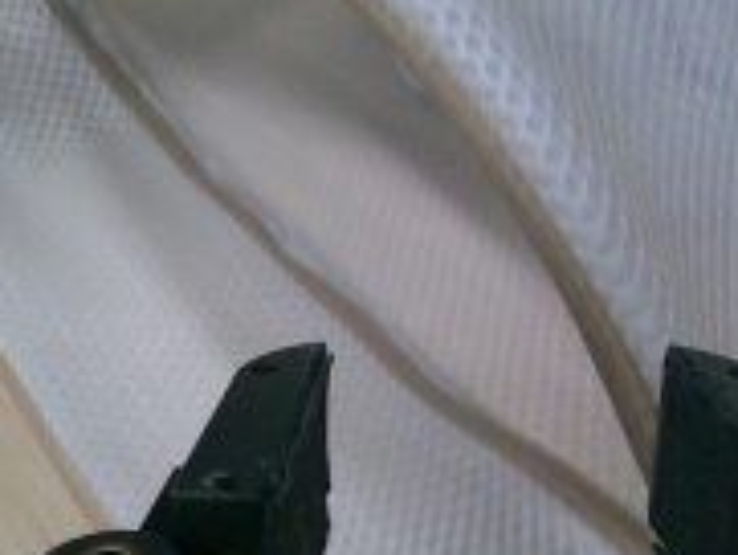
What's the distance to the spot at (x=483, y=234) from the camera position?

About 221 millimeters.

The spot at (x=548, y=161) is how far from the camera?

About 125 millimeters.

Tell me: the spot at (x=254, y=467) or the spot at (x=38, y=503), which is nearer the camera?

The spot at (x=254, y=467).

